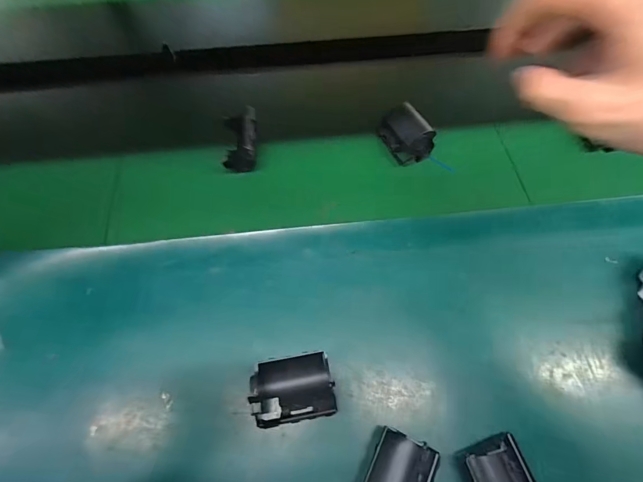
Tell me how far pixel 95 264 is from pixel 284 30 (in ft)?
2.444

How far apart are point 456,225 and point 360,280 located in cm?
12.5

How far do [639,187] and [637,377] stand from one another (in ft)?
0.623

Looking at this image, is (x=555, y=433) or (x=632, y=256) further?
(x=632, y=256)

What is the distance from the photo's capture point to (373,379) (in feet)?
1.064

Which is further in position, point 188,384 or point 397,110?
point 397,110

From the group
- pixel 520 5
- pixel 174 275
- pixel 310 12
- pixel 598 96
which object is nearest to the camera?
pixel 598 96

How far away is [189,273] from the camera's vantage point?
0.370 m

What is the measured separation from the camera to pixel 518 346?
34.3cm

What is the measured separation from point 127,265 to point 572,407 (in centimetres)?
45.3

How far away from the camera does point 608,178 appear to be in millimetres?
381

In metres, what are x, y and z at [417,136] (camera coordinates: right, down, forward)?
(0.116, -0.126, 0.418)

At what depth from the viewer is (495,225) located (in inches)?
15.23

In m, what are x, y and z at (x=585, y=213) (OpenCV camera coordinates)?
(0.297, -0.031, 0.388)

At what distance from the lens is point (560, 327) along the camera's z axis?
1.155ft

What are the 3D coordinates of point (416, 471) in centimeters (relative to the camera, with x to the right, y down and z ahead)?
(7.9, 19.3, 28.8)

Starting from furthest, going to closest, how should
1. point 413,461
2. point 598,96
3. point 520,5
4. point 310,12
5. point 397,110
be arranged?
point 310,12
point 397,110
point 413,461
point 520,5
point 598,96

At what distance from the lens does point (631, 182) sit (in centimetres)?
36.4

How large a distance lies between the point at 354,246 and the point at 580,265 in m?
0.243

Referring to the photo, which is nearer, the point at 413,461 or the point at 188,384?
the point at 413,461

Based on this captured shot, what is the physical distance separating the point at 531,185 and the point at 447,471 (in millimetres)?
332

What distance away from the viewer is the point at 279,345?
0.337 meters

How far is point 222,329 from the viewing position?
0.347 meters
